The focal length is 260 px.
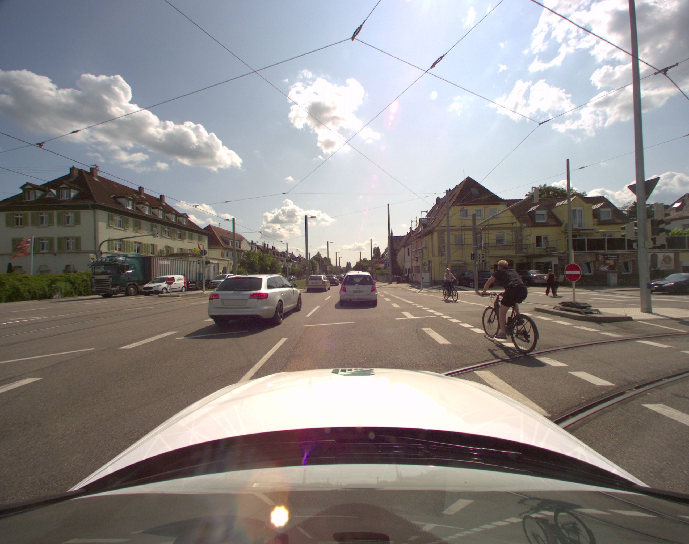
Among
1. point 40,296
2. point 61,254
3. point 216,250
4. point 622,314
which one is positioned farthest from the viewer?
point 216,250

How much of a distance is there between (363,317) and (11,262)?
40851mm

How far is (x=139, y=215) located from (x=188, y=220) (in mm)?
15238

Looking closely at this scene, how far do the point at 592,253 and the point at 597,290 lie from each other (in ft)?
20.7

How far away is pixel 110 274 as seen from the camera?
2169 centimetres

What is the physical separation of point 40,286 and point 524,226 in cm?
4601

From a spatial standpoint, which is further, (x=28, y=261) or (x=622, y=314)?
(x=28, y=261)

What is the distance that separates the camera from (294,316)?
8610mm

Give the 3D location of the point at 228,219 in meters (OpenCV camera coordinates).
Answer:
(-15.14, -6.32, 32.25)

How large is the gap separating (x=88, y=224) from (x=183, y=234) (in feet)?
48.6

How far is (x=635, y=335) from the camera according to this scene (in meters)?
5.78

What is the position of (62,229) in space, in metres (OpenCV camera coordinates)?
(-33.50, -4.70, 30.14)

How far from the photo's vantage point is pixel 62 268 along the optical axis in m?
30.1

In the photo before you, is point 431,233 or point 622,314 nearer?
point 622,314

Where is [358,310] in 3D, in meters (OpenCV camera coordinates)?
(0.34, 1.54, 9.96)

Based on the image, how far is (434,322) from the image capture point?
24.3ft

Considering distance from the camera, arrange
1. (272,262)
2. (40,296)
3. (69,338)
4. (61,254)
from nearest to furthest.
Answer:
(69,338) < (40,296) < (61,254) < (272,262)

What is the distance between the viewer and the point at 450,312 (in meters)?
9.15

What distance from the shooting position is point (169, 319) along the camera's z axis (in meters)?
8.55

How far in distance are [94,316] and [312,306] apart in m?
8.44

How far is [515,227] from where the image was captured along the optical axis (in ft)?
93.9

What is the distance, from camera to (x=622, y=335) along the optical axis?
580cm

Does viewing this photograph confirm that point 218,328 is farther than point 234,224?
No
